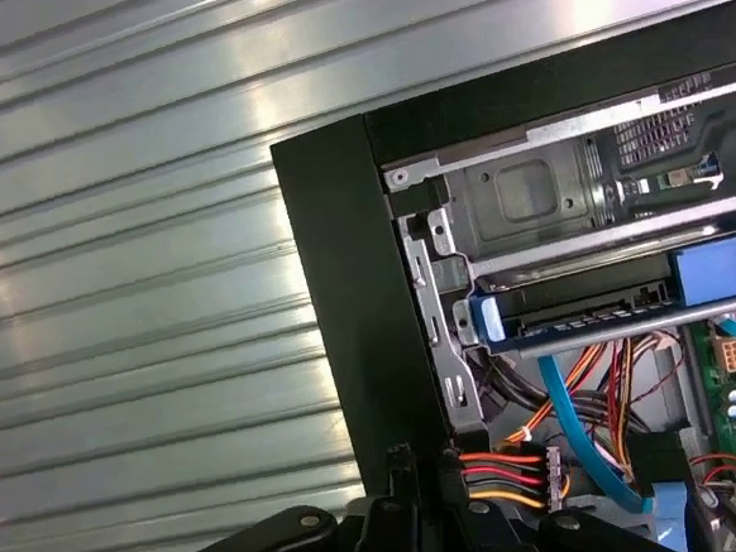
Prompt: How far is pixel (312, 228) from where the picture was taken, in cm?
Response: About 18.1 centimetres.

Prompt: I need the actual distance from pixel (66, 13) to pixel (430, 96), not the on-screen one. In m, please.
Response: About 0.344 metres.

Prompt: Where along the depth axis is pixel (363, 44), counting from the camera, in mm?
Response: About 344 millimetres.

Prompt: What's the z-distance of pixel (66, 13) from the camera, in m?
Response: About 0.370 metres.

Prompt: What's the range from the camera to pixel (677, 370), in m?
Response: About 0.324 metres.

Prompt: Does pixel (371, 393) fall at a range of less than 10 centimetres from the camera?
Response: No.

